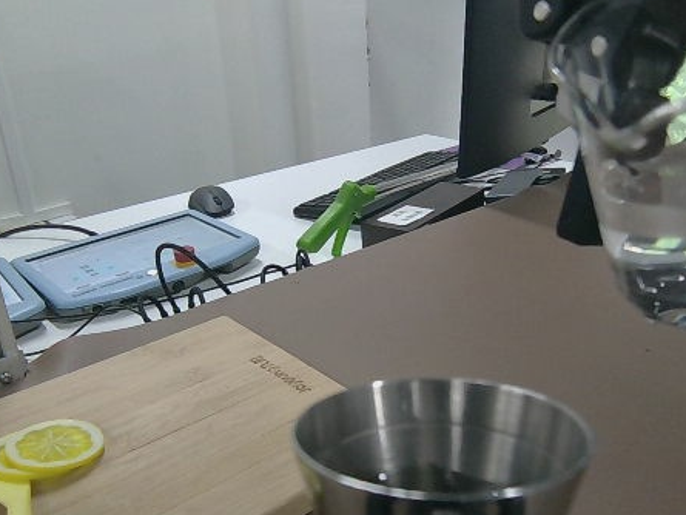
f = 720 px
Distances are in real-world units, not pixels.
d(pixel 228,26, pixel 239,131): 38.9cm
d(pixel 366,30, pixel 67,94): 103.2cm
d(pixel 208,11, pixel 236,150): 52.5cm
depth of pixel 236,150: 295.1cm
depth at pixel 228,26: 274.6cm
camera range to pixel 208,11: 276.0cm
